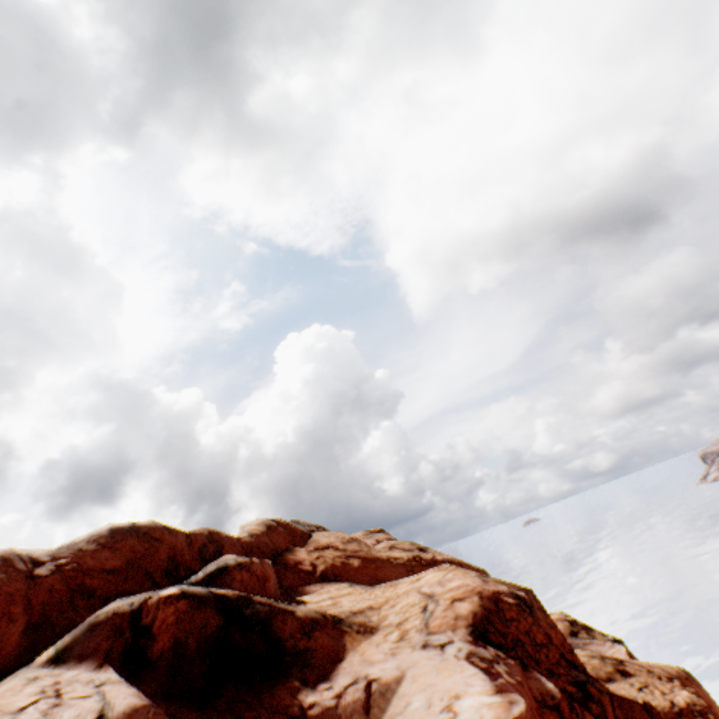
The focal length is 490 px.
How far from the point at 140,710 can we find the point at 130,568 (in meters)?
10.8

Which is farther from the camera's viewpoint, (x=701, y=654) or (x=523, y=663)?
(x=701, y=654)

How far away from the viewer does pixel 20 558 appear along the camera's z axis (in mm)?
22211

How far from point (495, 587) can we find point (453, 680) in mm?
8035

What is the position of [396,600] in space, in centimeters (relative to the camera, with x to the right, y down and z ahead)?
(154, 1169, 2437)

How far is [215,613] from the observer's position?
19506 millimetres

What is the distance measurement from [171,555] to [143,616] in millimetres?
7254

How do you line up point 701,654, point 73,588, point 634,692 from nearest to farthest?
point 73,588 < point 634,692 < point 701,654

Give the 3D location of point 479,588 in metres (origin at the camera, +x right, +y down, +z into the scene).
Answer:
(5.02, 10.21, 22.76)

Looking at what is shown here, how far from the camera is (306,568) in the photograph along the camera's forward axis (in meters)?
32.1

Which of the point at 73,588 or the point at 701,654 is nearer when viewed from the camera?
the point at 73,588

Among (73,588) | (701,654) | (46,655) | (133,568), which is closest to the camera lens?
(46,655)

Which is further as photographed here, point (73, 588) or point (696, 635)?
point (696, 635)

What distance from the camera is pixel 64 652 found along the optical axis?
1747cm

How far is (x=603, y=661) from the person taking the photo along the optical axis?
29653 millimetres

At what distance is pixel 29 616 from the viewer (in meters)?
20.0

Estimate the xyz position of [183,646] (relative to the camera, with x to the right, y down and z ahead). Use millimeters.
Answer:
(-6745, 10911, 18440)

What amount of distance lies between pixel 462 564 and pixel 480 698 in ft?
85.6

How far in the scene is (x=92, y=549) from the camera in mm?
23334

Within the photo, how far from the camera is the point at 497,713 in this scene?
1511 centimetres

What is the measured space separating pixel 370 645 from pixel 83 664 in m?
10.8

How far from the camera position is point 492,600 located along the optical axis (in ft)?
72.8

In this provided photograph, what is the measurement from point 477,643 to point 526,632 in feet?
8.58
